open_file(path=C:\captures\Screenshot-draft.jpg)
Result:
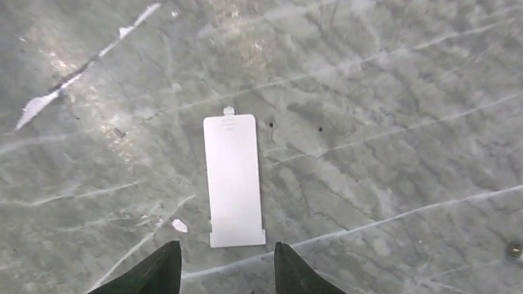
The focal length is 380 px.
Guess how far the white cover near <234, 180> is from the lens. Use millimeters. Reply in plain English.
It's roughly 181 millimetres from the lens.

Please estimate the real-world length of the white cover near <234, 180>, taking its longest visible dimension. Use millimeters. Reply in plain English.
It's 65 millimetres long.

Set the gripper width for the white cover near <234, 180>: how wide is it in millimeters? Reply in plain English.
24 millimetres or so.

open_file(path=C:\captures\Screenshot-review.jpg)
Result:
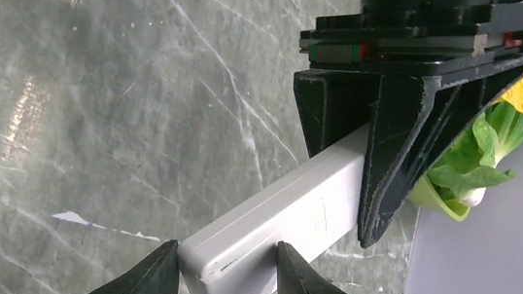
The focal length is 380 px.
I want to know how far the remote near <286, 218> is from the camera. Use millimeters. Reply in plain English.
Maybe 147 millimetres.

